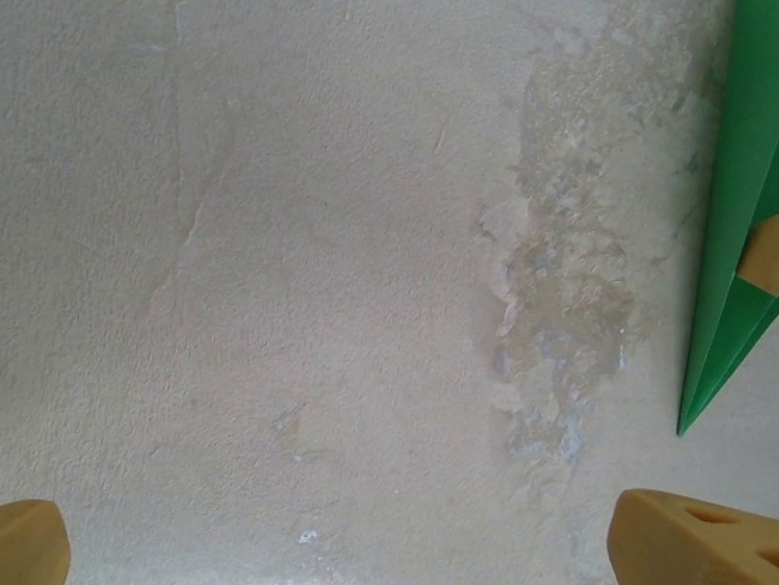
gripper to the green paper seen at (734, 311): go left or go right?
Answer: Right.
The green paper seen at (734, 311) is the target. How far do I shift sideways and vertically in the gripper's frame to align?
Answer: The gripper should go 0.174 metres to the right and 0.028 metres down.
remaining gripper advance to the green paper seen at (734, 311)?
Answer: Looks like 0.144 metres.
